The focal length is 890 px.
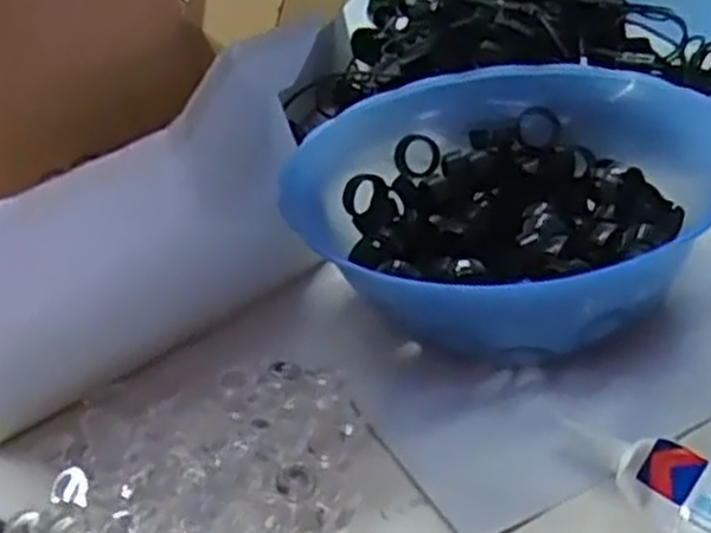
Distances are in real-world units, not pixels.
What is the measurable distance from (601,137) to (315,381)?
0.260 metres

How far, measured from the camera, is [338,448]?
43.4cm

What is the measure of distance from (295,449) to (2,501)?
0.165 m

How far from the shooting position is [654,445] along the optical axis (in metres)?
0.381

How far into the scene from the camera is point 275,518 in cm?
39.6

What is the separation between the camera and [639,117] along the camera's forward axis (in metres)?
0.549

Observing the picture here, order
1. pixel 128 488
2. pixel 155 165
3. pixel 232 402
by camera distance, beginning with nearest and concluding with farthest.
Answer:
pixel 155 165
pixel 128 488
pixel 232 402

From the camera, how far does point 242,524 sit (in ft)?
1.290

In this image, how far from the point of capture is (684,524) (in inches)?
14.32

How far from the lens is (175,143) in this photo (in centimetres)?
37.5

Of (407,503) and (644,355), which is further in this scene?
(644,355)

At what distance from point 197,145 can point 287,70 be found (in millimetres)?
110

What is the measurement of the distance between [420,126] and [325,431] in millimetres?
238

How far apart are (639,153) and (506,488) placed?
267 millimetres

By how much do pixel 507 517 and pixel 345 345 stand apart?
0.155 meters

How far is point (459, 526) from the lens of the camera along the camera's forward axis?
15.26 inches

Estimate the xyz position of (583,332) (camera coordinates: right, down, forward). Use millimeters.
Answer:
(110, 32, 427)

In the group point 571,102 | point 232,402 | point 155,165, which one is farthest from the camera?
point 571,102

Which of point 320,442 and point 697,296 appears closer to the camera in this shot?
point 320,442

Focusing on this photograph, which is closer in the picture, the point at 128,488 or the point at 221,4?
the point at 128,488

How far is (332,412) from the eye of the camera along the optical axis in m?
0.453

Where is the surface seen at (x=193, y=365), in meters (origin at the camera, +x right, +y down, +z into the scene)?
(-0.091, 0.056, 0.503)

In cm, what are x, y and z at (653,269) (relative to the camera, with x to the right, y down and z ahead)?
(13.3, 0.1, 39.2)
